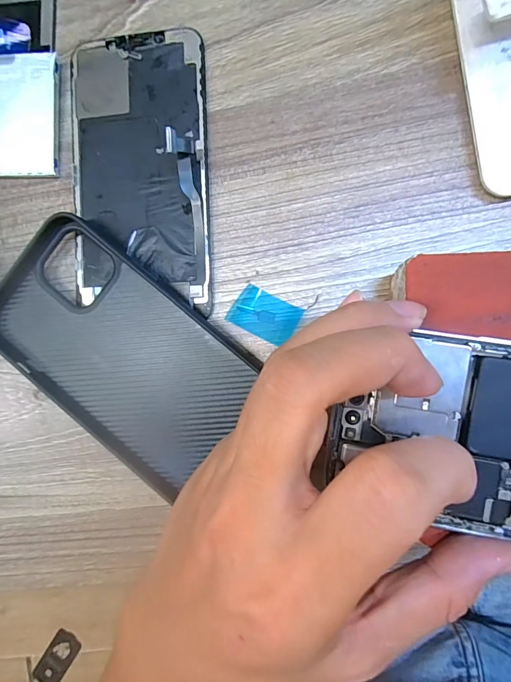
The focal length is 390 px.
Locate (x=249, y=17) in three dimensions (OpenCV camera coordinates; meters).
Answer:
(-0.003, -0.169, 0.205)

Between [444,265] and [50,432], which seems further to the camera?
[50,432]

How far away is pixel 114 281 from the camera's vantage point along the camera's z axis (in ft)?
0.67

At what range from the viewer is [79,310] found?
0.670 ft

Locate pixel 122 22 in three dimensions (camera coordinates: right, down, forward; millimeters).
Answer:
(-72, -173, 213)

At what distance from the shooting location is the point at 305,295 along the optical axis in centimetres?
20.0

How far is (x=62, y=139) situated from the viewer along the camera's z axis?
215 mm

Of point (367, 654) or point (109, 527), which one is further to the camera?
point (109, 527)

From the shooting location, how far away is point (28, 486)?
0.22 meters

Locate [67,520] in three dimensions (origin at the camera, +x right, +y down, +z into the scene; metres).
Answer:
(-0.102, 0.098, 0.213)

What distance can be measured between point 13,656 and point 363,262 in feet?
4.61

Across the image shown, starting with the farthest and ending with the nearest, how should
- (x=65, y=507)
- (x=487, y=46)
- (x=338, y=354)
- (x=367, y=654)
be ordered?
(x=65, y=507)
(x=487, y=46)
(x=367, y=654)
(x=338, y=354)

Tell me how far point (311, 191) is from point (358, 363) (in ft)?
0.41

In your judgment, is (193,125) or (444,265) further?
(193,125)

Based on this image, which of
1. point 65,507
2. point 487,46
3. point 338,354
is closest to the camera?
point 338,354

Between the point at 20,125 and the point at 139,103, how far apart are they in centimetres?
6.7

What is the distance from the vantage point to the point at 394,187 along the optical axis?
0.19m

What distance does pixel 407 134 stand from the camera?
194 mm

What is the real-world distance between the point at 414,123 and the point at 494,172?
4.5 centimetres

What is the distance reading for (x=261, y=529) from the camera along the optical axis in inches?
4.43

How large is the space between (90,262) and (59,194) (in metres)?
0.04

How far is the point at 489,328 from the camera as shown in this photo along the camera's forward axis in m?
0.15

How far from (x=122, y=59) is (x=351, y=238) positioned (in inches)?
6.17
